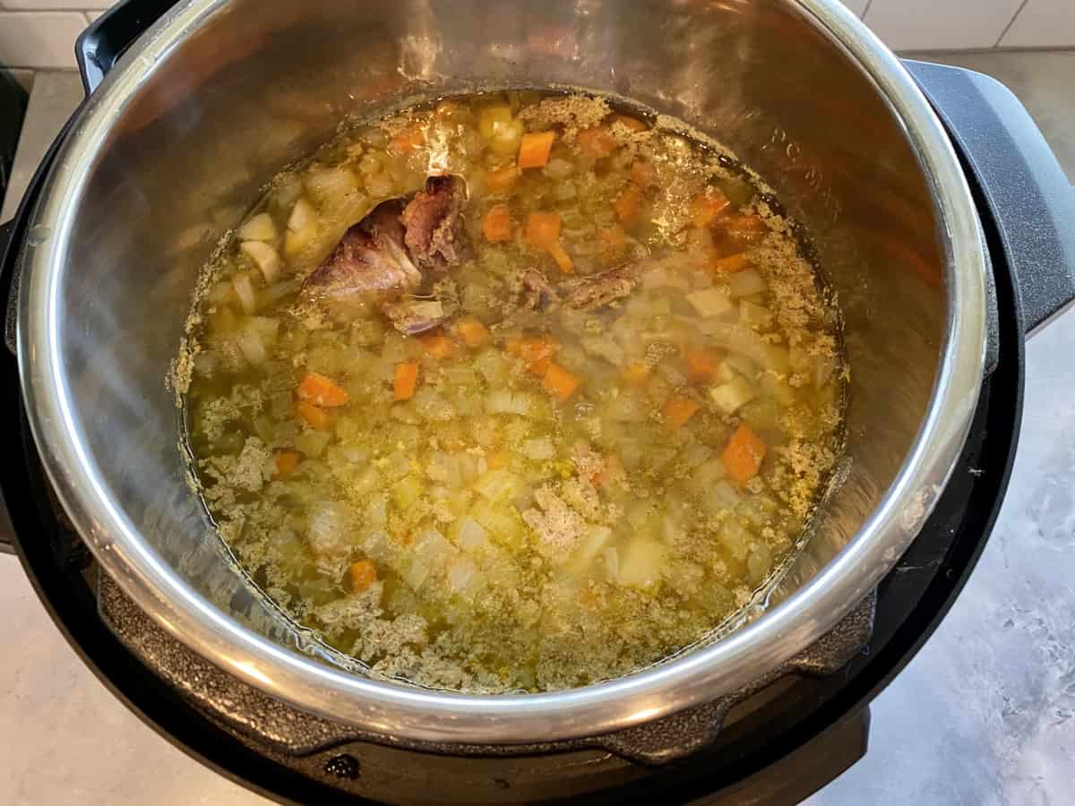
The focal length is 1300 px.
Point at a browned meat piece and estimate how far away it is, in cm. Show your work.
Pixel: (367, 260)
Opposite edges: (318, 296), (403, 232)
Size in the image = √((403 − 318)² + (296 − 232)²) = 106 px
Physical size ≈ 3.6 cm
Depth = focal length × physical size / size in the image = 1300 × 3.6 / 106 = 44.2 cm
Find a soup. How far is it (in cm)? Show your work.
Pixel: (511, 393)
Opposite edges: (183, 404), (844, 372)
Size in the image = √((844 − 183)² + (404 − 372)²) = 662 px
Physical size ≈ 21.9 cm
Depth = focal length × physical size / size in the image = 1300 × 21.9 / 662 = 43.0 cm
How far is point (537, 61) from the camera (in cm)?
48.2
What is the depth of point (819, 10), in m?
0.391
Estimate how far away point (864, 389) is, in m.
0.424
